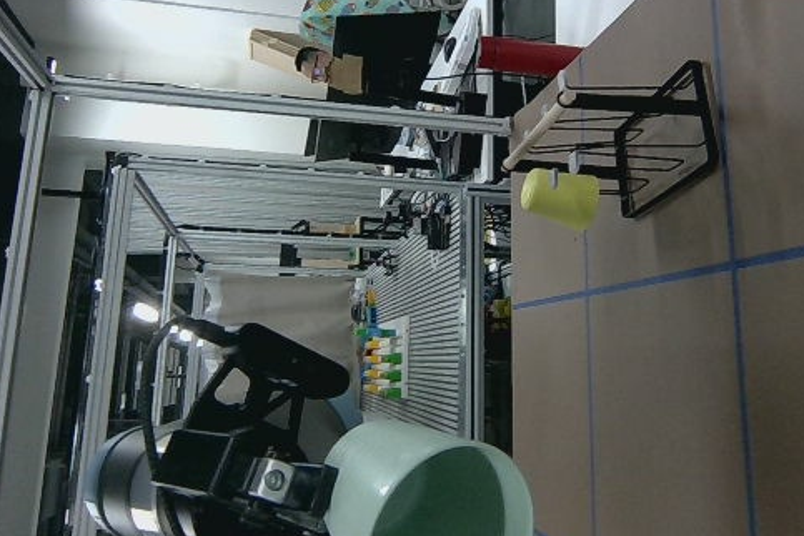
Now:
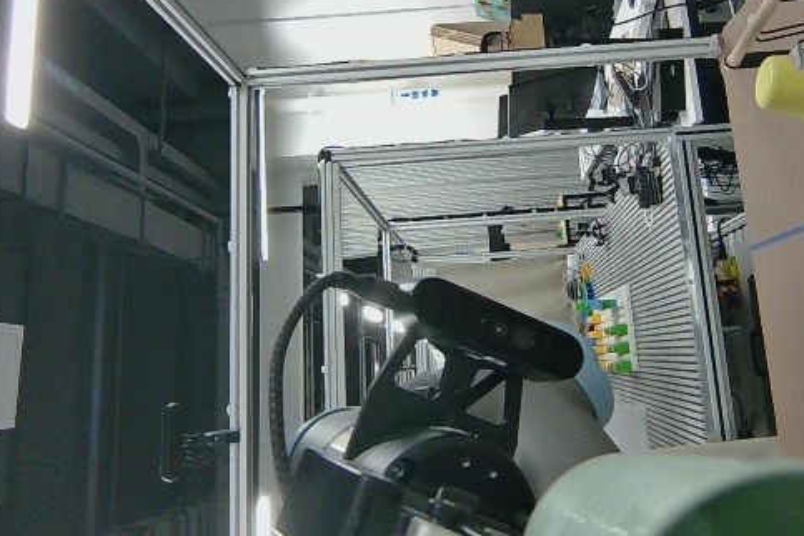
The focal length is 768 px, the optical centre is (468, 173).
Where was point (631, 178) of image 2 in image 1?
[424, 220]
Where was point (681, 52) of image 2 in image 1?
[479, 128]
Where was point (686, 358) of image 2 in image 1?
[450, 392]
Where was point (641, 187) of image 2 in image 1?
[431, 231]
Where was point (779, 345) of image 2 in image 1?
[522, 395]
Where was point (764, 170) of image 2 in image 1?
[531, 244]
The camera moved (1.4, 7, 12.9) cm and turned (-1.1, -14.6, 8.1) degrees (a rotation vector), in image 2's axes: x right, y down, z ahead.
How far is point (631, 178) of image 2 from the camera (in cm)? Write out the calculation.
In image 1: (424, 220)
Lens distortion: small
With the camera's turn undone = (424, 220) rotated by (1.1, 14.6, -8.1) degrees = (627, 198)
Shift in y = 198 - 178 = 20 px
Pixels from centre = 198 - 173 = 25 px
Depth = (focal length · move down - pixels from centre · move ahead) / shift = (768 · 7 - 25 · 12.9) / 20 = (5376 - 322.5) / 20 = 5053.5 / 20 = 252.7 cm
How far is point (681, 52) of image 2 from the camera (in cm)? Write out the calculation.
In image 1: (479, 128)
Lens distortion: small
With the camera's turn undone = (479, 128) rotated by (1.1, 14.6, -8.1) degrees = (671, 96)
Shift in y = 96 - 52 = 44 px
Pixels from centre = 96 - 173 = -77 px
Depth = (focal length · move down - pixels from centre · move ahead) / shift = (768 · 7 - (-77) · 12.9) / 44 = (5376 - (-993.3)) / 44 = 6369.3 / 44 = 144.8 cm
